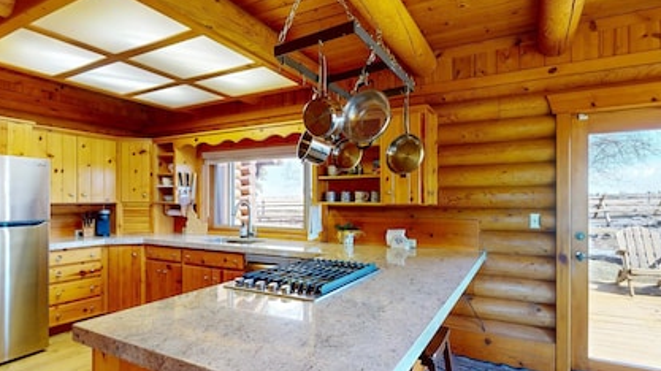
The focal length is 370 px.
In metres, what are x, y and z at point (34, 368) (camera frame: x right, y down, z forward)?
(-2.33, 1.46, 2.95)

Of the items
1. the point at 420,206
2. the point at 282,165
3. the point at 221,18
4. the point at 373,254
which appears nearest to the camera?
the point at 221,18

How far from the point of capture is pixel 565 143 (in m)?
2.78

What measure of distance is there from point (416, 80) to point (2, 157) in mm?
3464

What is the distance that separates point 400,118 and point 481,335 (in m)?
1.97

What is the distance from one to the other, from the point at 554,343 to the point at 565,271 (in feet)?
1.85

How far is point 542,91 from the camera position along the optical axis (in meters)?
2.89

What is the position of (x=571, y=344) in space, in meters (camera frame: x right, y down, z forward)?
(1.86, 1.23, 2.72)

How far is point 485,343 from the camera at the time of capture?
2987 mm

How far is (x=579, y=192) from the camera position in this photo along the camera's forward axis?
2.76 meters

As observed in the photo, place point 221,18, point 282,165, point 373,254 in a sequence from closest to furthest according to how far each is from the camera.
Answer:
point 221,18 < point 373,254 < point 282,165

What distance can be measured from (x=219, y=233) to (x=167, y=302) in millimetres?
3174

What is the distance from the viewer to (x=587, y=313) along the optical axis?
8.88 ft

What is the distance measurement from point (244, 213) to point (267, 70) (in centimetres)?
178

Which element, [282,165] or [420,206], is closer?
[420,206]

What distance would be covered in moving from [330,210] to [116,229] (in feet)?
8.98

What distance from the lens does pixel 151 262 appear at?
13.3 feet

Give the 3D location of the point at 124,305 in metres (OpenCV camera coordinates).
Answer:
(-2.23, 1.31, 4.05)

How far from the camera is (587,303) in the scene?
8.89 feet

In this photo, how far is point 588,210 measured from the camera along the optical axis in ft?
8.99

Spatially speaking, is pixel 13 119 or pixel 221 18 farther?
pixel 13 119

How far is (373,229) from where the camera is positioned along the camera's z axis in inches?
139

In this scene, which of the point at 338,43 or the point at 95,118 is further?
the point at 95,118
